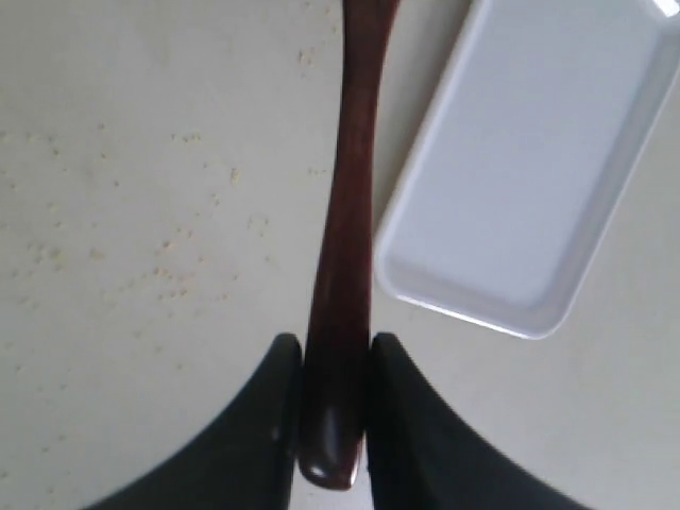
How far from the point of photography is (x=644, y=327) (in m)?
0.48

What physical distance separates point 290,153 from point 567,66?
0.683ft

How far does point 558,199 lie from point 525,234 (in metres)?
0.04

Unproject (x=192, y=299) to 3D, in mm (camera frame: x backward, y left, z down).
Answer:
(-278, 77, 35)

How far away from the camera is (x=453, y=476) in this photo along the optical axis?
6.7cm

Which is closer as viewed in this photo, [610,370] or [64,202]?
[64,202]

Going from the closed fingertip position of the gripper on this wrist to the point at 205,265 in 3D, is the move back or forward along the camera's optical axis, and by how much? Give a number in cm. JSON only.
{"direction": "forward", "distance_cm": 15.7}

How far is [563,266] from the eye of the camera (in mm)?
407

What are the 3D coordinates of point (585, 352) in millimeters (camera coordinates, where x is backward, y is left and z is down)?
(-451, -212, 102)

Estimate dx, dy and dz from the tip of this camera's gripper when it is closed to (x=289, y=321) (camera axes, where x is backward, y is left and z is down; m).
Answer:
(-0.189, 0.028, 0.020)

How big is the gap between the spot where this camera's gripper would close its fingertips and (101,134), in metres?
0.18

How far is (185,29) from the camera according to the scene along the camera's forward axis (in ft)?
0.80

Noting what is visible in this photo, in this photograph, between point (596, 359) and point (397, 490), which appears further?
point (596, 359)

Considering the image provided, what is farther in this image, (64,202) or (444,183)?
(444,183)

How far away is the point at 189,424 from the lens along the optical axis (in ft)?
0.97

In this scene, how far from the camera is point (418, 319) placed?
13.97 inches

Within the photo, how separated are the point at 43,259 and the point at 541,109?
0.31 m

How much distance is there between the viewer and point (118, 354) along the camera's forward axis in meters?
0.27

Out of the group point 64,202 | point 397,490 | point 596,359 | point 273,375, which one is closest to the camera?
point 397,490

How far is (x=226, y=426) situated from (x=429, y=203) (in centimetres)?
27.0

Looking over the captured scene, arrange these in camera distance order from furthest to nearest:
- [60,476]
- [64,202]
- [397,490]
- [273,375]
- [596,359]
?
1. [596,359]
2. [60,476]
3. [64,202]
4. [273,375]
5. [397,490]

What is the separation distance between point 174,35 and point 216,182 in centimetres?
7.1

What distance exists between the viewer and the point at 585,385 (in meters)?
0.46

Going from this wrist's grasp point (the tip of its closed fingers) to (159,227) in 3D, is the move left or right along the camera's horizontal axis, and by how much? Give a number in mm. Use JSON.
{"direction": "left", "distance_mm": 88}

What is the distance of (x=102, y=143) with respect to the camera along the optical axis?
0.790ft

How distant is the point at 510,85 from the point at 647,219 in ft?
0.66

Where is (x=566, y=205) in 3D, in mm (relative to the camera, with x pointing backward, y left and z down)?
(-394, -171, -21)
